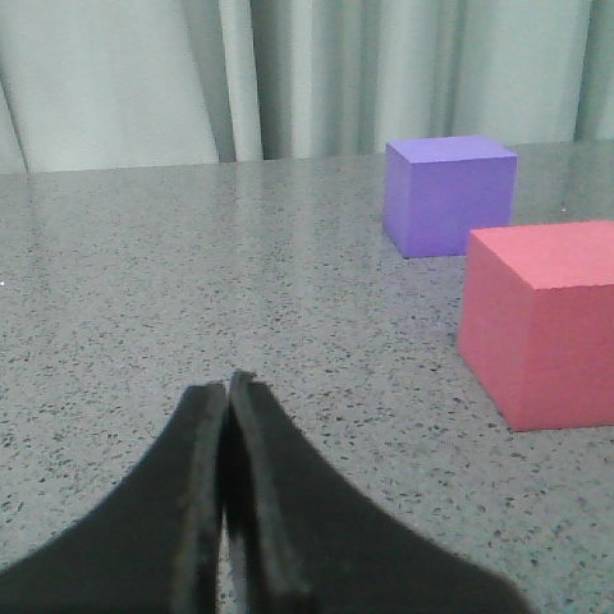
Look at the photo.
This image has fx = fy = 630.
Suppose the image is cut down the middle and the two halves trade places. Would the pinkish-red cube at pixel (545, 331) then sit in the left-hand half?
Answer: yes
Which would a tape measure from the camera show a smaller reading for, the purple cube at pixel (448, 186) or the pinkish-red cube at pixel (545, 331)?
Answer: the pinkish-red cube
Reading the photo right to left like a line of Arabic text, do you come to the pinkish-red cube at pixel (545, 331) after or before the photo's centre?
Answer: before
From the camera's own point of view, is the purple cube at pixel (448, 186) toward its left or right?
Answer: right
